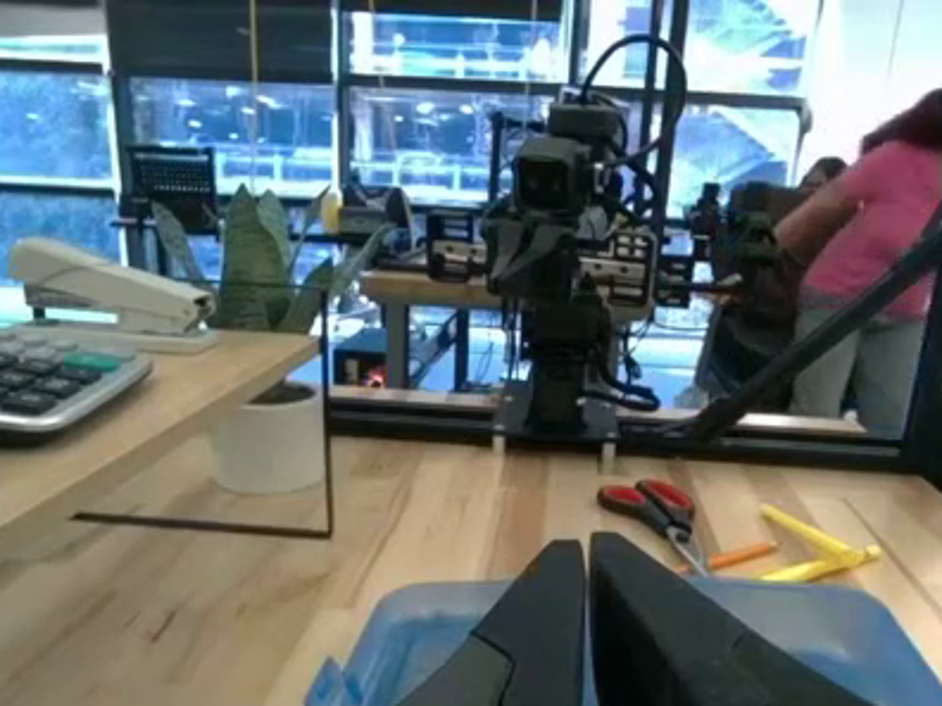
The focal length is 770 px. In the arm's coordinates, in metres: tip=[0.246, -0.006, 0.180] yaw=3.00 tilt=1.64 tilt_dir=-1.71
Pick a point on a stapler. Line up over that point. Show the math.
Stapler: pixel (160, 307)
Where the gripper would land: below the picture
Offset right in the picture ≈ -0.211 m
Offset up in the picture ≈ 0.346 m
Picture right, in the arm's axes = (cos(yaw), sin(yaw)) = (cos(3.00), sin(3.00)) = (-0.990, 0.141)
Picture up, in the arm's axes = (-sin(yaw), cos(yaw)) = (-0.141, -0.990)
Move = offset right * picture right + offset up * picture up = -0.211 * (-0.990, 0.141) + 0.346 * (-0.141, -0.990) = (0.160, -0.372) m
Target = tip + move = (0.246, -0.006) + (0.160, -0.372) = (0.406, -0.378) m
Length of the move = sqrt(0.160^2 + (-0.372)^2) = 0.405 m
Already lined up (within 0.02 m)? 0.405 >= 0.02, so no
